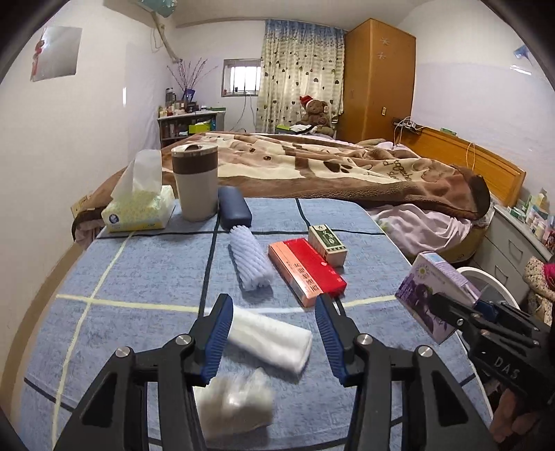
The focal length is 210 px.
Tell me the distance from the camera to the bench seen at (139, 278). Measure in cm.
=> 24.5
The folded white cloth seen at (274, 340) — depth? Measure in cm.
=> 18.0
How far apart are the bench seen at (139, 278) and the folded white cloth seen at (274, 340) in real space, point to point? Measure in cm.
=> 20.0
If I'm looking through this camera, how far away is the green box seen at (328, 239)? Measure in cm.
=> 29.8
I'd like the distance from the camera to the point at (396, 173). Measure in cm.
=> 90.9
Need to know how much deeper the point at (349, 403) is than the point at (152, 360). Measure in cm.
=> 7.9
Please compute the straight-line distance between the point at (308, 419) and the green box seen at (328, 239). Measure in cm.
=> 23.0
